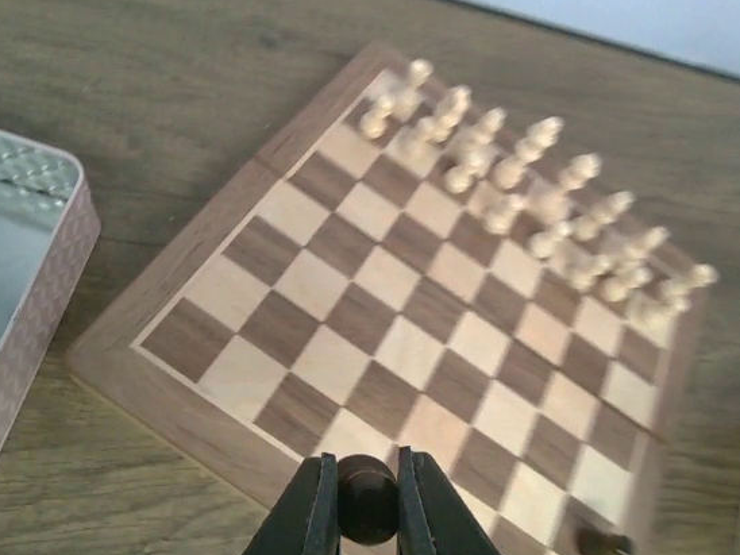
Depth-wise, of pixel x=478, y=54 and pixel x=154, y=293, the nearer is pixel x=154, y=293.
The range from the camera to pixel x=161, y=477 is 23.7 centimetres.
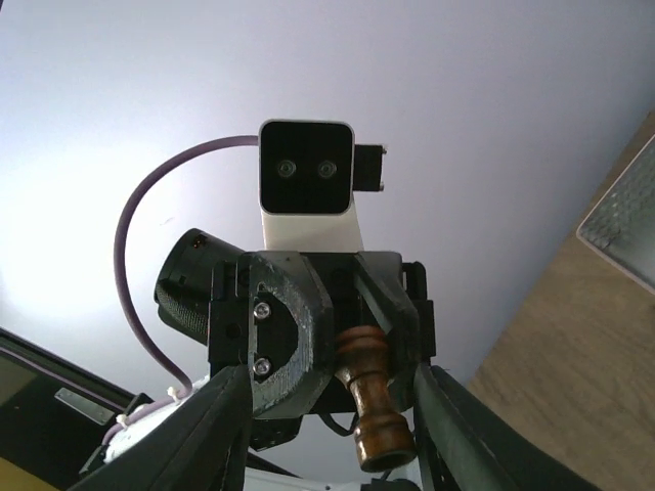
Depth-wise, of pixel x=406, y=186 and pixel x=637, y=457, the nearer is pixel x=637, y=457.
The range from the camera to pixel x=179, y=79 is 62.9 centimetres.
